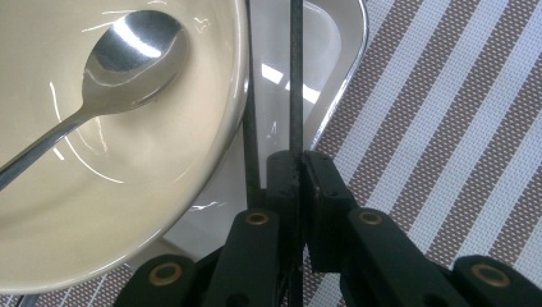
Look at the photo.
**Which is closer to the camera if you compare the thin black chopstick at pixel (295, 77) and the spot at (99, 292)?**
The thin black chopstick at pixel (295, 77)

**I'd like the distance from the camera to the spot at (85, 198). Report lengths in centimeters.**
11.5cm

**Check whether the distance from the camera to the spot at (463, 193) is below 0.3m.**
Yes

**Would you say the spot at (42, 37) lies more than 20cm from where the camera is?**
No

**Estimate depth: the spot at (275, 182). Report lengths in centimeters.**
8.2cm

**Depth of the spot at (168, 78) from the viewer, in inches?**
4.5in

